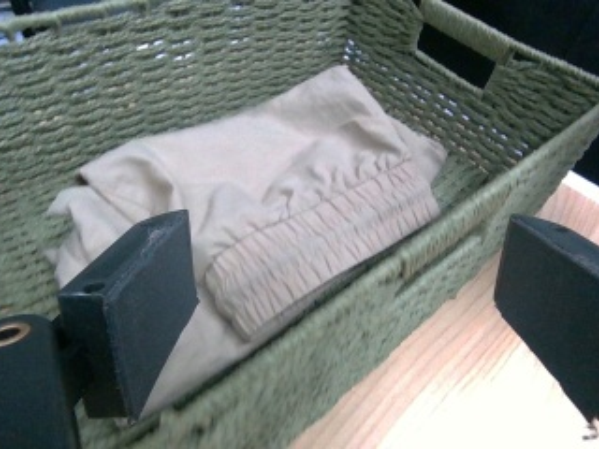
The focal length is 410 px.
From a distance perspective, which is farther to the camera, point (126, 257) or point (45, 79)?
point (45, 79)

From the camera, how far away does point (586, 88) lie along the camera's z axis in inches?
10.73

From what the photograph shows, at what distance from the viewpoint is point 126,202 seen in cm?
25.8

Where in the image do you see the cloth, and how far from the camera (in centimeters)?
(287, 206), 27.1 centimeters

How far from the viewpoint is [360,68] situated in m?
0.43

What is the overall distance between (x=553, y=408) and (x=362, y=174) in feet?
0.62

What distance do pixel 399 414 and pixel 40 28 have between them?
31.6cm

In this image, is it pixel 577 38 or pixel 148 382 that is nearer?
pixel 148 382

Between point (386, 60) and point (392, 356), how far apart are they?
0.29m

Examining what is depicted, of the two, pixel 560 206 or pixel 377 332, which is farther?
pixel 560 206

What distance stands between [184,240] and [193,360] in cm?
14.8

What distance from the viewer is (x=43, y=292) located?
0.835 ft

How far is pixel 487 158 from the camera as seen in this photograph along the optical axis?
1.166ft

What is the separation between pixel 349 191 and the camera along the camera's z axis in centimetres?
28.6

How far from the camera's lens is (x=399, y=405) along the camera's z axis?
0.23 meters

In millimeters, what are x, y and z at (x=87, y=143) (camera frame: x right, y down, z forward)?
(-163, -63, 315)

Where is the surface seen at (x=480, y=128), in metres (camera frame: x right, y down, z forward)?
(0.158, -0.084, 0.351)

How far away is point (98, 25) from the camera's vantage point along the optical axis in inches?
10.61
